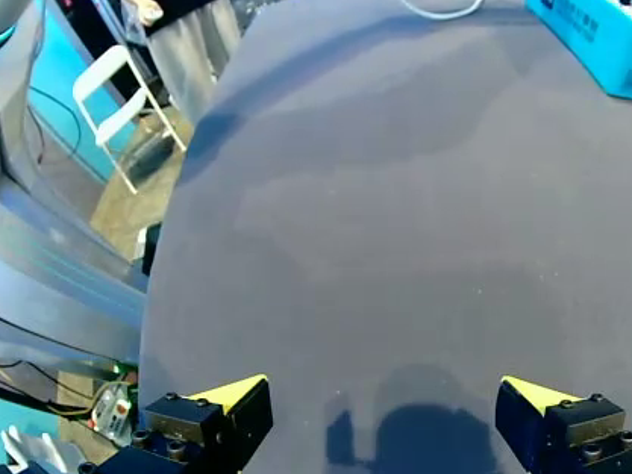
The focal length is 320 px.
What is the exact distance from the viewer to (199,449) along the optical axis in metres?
0.066

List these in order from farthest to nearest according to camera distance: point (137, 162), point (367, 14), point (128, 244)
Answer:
point (137, 162)
point (128, 244)
point (367, 14)

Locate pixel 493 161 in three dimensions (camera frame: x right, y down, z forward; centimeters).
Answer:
(18.1, -8.4, 29.1)

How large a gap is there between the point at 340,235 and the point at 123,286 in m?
0.556

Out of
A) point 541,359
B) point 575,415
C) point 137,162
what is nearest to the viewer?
point 575,415

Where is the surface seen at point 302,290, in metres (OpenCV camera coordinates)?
(-0.013, 0.048, 0.287)

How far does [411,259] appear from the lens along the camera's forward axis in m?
0.268

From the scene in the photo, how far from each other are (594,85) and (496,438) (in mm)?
503

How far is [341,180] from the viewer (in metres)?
0.333

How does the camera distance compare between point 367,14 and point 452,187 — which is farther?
point 367,14

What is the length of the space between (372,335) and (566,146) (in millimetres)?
304

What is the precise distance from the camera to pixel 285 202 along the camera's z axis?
1.123 feet

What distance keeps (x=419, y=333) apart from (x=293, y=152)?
0.834ft

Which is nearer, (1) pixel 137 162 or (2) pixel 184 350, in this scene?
(2) pixel 184 350

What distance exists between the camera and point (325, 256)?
11.66 inches

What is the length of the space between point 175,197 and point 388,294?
12.54 inches

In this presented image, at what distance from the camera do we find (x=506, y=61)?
367mm

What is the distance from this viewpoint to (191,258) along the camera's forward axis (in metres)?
0.350

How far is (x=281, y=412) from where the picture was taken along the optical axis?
0.241m

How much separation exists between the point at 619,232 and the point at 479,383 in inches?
8.42

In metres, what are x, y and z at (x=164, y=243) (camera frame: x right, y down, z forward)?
(-0.197, 0.004, 0.379)

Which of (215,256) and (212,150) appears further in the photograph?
(212,150)

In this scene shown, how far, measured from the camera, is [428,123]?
0.340 metres
